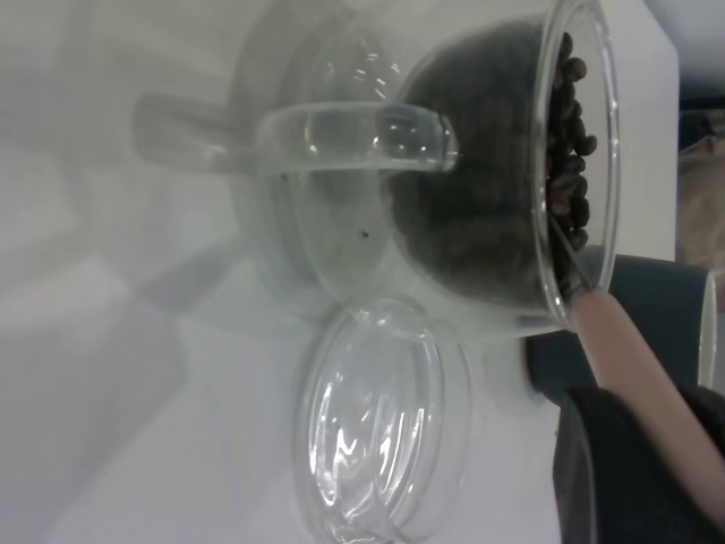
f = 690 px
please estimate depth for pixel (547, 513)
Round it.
17 inches
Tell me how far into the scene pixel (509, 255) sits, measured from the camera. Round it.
6 inches
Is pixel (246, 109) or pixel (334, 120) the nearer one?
pixel (334, 120)
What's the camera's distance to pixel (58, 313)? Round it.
6 inches
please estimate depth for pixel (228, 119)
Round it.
7 inches
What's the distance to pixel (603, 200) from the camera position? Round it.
9 inches
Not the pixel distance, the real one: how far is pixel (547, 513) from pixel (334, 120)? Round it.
14 inches
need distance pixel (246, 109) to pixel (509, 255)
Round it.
3 inches
